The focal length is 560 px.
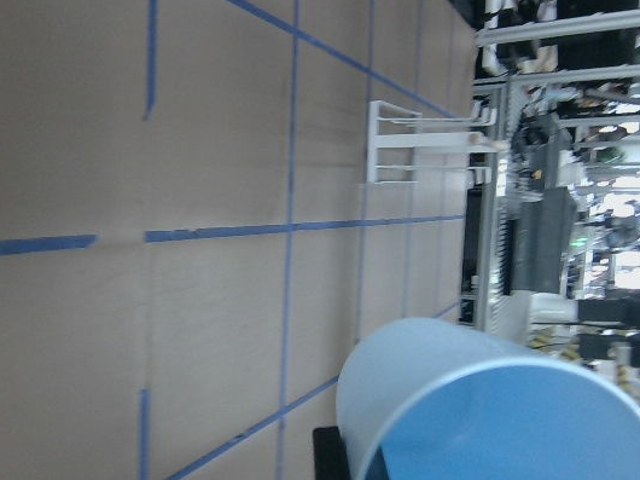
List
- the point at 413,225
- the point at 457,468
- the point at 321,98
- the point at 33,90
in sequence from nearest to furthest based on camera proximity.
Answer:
the point at 457,468 → the point at 33,90 → the point at 321,98 → the point at 413,225

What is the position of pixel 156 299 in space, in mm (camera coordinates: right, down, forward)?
(-148, 54, 502)

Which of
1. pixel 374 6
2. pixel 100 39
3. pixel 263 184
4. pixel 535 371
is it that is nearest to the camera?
pixel 535 371

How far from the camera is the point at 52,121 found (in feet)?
1.313

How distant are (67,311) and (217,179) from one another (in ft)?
0.702

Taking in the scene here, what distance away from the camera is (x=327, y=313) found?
825mm

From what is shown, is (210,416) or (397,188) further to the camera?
(397,188)

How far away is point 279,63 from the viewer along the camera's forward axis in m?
0.671

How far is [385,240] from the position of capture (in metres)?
1.025

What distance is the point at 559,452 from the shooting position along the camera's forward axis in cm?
16.4

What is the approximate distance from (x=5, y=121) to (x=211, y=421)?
0.360 meters

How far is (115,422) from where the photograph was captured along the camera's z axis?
465mm

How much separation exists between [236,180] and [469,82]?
1.063 m

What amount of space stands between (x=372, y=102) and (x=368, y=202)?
0.162m

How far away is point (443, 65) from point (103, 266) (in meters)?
1.029

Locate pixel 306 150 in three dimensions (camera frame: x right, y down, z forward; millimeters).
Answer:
(-18, -117, 741)

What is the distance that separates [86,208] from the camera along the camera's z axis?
429 mm

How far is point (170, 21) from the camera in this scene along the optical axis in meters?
0.504

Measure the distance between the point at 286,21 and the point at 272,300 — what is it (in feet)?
1.106

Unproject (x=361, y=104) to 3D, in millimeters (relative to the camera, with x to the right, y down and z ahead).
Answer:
(65, -211, 888)

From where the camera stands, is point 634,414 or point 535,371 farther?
point 535,371

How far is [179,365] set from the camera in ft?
1.755

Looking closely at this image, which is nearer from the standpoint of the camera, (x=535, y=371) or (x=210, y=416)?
(x=535, y=371)
